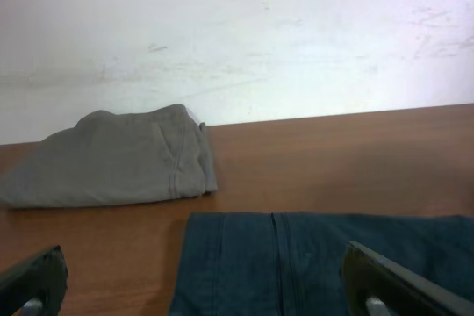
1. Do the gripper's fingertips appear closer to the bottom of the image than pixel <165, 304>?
No.
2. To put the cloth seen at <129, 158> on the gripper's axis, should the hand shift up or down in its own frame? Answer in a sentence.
To aim directly at the cloth seen at <129, 158>, the end effector must shift, in its own frame, down.
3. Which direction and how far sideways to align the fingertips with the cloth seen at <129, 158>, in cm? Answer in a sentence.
Taken left-right from the claw, the cloth seen at <129, 158> is located 12.3 cm left.
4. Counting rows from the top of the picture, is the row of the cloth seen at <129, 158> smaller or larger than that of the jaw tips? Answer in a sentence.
The row number is smaller for the cloth seen at <129, 158>.
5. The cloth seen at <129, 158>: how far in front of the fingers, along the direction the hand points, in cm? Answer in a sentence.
Along the gripper's pointing direction, the cloth seen at <129, 158> lies ahead of the fingertips by 34.3 cm.
